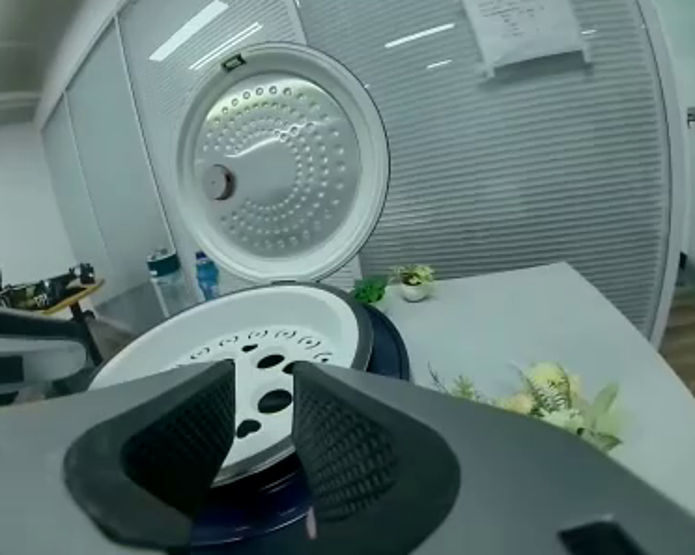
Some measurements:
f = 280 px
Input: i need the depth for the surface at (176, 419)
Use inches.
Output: Looks like 2.7 in.
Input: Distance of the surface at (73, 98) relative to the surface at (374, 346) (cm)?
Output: 275.1 cm or so.
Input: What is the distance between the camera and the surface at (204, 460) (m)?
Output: I'd estimate 0.085 m.
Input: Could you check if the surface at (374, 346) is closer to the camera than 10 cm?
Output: No
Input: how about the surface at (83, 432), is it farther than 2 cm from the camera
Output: Yes
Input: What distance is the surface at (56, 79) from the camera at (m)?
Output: I'd say 1.171 m.
